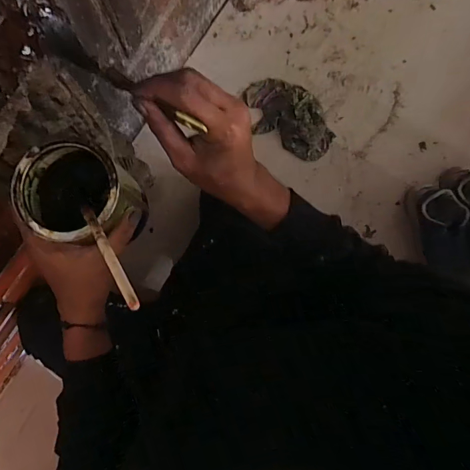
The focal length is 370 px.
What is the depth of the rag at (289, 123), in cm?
98.1
